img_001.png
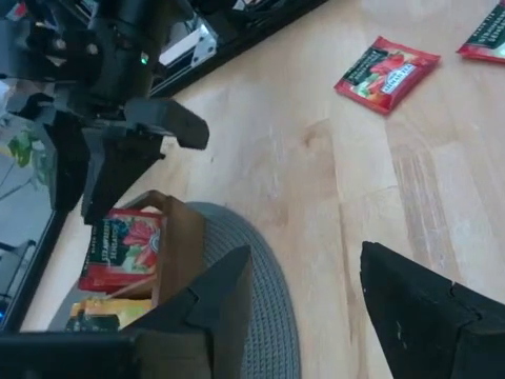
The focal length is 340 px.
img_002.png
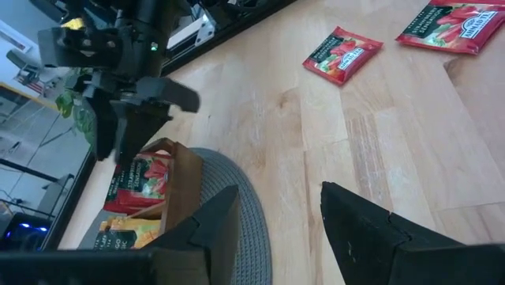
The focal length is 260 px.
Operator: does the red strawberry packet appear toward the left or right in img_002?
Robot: right
